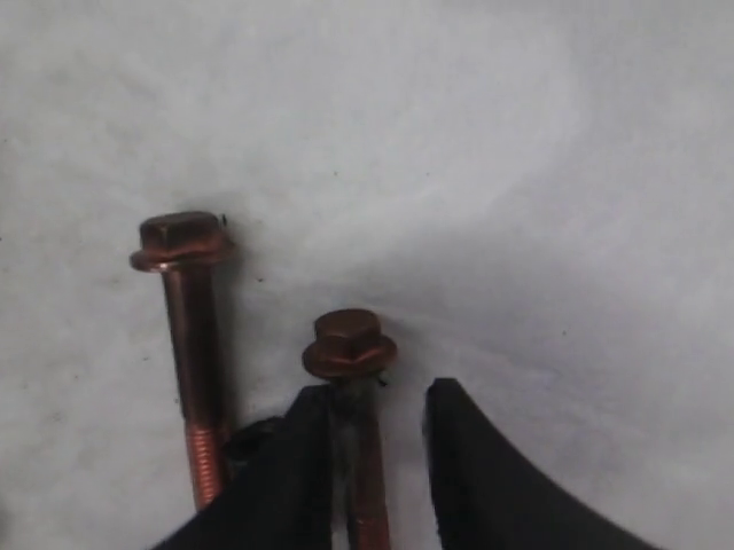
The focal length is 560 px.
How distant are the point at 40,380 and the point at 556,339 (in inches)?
4.46

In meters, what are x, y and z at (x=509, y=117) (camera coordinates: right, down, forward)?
(0.028, -0.027, 0.114)

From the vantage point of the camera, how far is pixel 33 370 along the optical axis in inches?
4.87

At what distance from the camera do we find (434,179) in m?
0.117

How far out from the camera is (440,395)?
105 mm

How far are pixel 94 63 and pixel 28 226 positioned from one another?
0.036 metres

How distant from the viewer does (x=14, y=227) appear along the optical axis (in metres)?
0.118

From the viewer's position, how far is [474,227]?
0.118m

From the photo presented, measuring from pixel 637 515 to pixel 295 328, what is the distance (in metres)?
0.090

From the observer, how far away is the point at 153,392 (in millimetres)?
125

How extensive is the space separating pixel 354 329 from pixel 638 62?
0.077 metres

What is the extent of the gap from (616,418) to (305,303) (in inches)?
2.91

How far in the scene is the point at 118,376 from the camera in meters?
0.124

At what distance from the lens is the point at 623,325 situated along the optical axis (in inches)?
4.82

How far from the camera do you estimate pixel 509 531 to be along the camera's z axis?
0.067 m

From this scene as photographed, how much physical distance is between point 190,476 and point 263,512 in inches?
2.13

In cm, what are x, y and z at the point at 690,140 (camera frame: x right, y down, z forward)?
(6.5, -2.2, 11.5)

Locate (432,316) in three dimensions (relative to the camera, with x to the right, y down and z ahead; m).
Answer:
(0.013, 0.014, 0.122)
